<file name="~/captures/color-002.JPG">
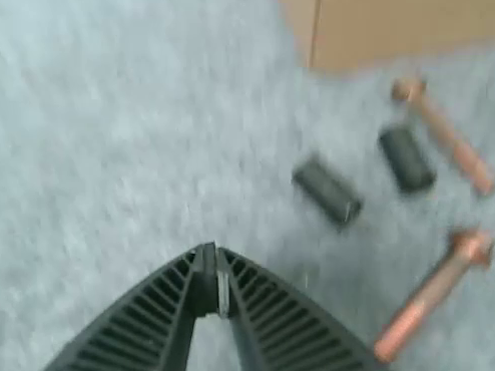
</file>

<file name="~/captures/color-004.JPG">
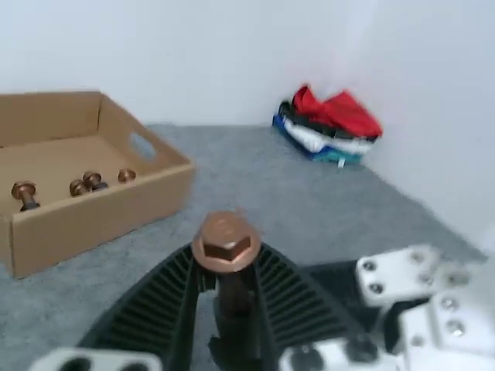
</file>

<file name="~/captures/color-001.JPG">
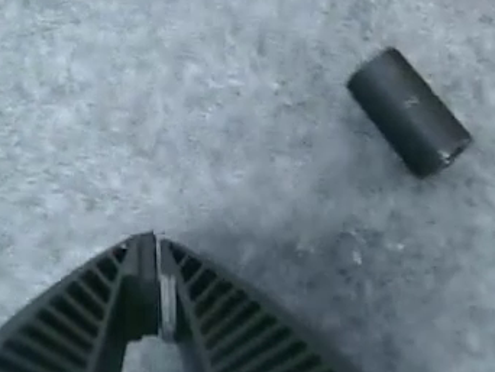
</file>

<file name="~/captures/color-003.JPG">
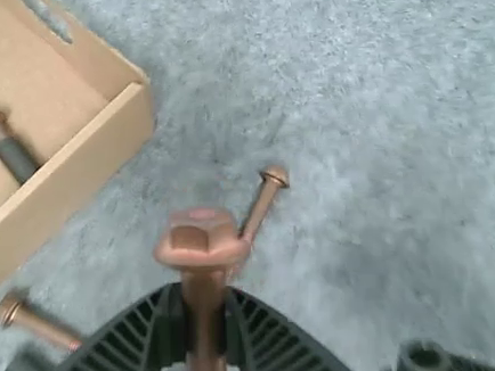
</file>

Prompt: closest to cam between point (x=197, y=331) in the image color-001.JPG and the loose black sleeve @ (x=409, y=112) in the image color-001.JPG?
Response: point (x=197, y=331) in the image color-001.JPG

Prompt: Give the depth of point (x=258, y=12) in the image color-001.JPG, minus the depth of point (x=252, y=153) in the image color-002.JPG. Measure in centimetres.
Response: -4.1

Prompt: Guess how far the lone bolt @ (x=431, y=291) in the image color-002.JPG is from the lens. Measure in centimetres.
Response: 20.0

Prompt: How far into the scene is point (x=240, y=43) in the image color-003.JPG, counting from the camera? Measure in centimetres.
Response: 36.5

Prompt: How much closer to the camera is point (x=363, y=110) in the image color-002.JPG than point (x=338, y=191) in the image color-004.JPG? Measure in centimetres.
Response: 35.3

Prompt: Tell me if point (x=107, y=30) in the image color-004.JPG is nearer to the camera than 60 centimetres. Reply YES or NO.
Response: YES.

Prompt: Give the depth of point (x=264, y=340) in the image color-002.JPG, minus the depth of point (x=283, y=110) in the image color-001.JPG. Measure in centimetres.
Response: -10.0

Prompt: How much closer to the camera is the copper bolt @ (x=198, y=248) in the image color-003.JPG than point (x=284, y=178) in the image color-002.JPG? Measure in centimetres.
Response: 12.3

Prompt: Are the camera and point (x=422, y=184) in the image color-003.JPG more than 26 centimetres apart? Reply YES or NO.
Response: YES.

